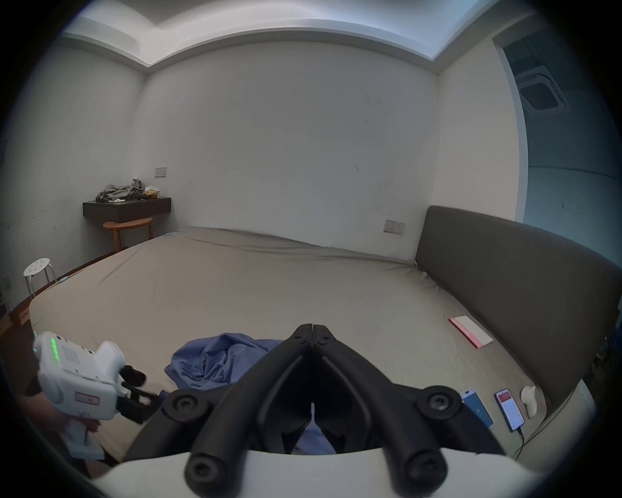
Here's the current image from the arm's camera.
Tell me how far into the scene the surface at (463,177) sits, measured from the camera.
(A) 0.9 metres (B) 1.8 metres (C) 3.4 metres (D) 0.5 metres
A
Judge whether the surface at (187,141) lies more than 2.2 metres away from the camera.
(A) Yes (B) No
B
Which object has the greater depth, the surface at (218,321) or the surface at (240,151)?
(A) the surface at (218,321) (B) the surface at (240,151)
B
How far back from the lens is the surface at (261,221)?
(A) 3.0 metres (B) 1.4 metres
B
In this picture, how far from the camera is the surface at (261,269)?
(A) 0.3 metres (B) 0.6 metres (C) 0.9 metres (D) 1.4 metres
C
